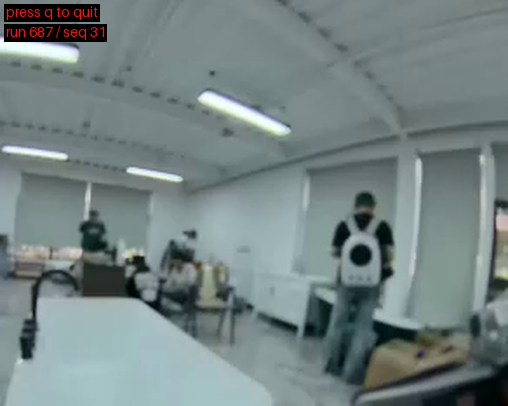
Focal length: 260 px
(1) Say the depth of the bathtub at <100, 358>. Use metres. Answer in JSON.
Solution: {"answer_m": 1.30}
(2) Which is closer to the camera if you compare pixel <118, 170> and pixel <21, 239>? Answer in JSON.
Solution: {"answer": "pixel <21, 239>"}
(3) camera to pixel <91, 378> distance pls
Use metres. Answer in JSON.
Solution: {"answer_m": 1.07}
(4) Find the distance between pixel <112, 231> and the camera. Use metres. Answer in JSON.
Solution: {"answer_m": 5.27}
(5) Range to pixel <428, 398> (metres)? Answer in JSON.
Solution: {"answer_m": 0.13}
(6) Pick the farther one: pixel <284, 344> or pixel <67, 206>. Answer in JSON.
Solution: {"answer": "pixel <67, 206>"}
